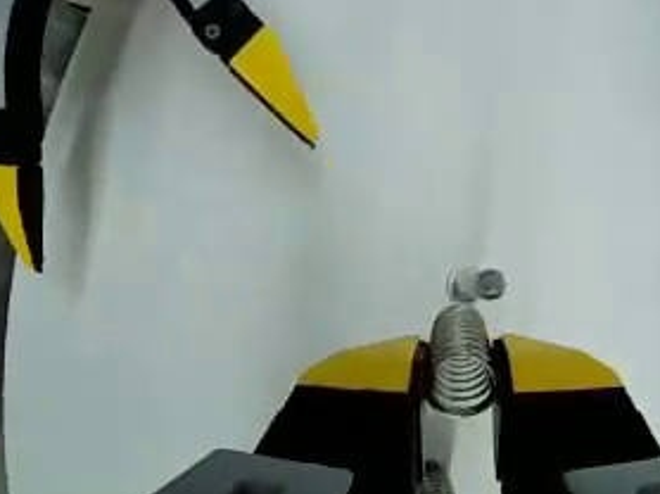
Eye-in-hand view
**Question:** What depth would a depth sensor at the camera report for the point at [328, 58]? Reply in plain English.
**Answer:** Approximately 0.240 meters.

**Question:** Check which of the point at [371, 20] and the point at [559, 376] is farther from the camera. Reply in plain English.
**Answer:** It's the point at [371, 20].

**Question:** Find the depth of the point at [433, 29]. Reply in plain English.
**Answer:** It's 0.236 meters away.

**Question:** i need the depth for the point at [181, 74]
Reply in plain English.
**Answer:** 0.247 meters from the camera.

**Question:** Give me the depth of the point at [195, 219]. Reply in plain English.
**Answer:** Its depth is about 0.239 meters.

